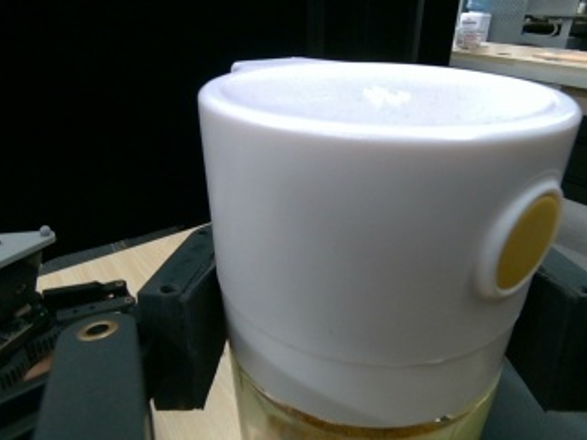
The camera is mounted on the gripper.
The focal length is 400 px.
From where this photo was taken, how far away is the jar at x=375, y=228? Reply in plain English.
=> Depth: 2.0 inches.
Using depth, how far is the jar at x=375, y=228 from the spot at x=33, y=252? Reply in plain English.
=> The distance is about 10.3 inches.
Between the spot at x=567, y=17 and the spot at x=206, y=59, what's closest to the camera? Reply in plain English.
=> The spot at x=206, y=59 is nearer.
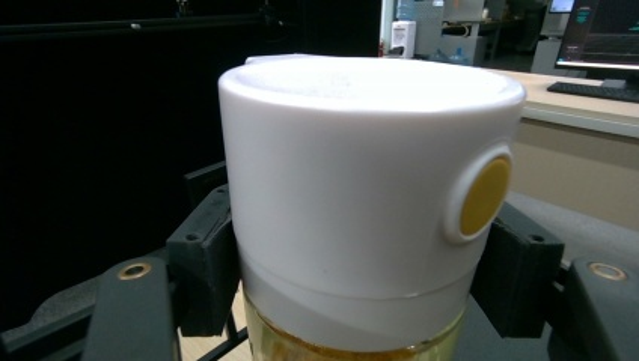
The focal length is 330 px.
From where this photo was taken, how far away is the spot at x=549, y=215? Reply in plain English.
=> Depth: 54.2 inches.
Using depth, how far is the spot at x=192, y=23 from the spot at x=562, y=87? Reply in plain English.
=> The distance is about 61.4 inches.
Between the spot at x=192, y=23 and the spot at x=86, y=26, what's closest to the camera? Reply in plain English.
=> The spot at x=86, y=26 is nearer.
